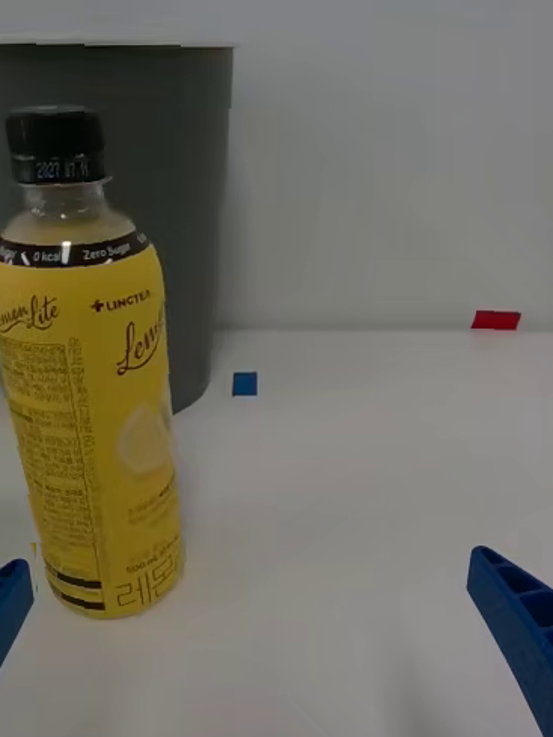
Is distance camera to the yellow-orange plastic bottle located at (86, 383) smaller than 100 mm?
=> no
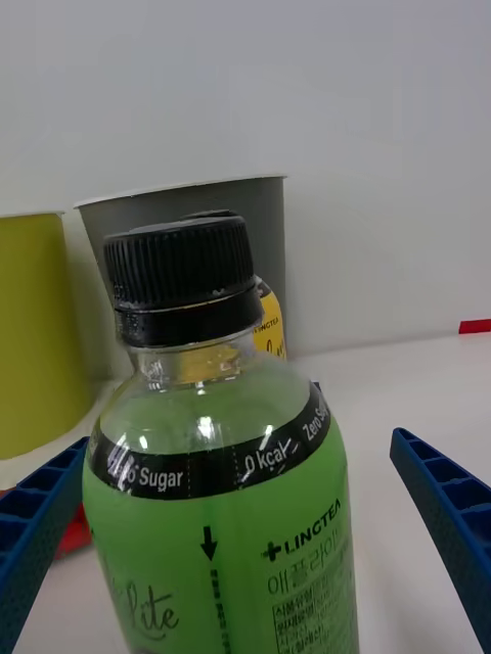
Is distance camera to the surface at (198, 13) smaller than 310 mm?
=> no
